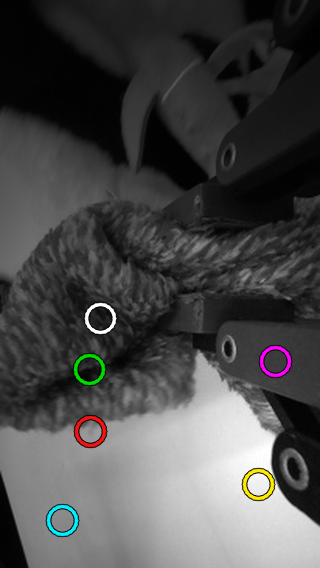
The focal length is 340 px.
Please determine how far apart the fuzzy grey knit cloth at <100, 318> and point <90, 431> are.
10.0 inches.
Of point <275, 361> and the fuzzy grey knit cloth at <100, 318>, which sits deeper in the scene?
The fuzzy grey knit cloth at <100, 318>.
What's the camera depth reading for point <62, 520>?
12.9 inches.
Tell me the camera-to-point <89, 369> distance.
3.6 inches.
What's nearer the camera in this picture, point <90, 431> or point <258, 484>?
Point <258, 484>.
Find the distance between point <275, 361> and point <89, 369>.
2.1 inches.
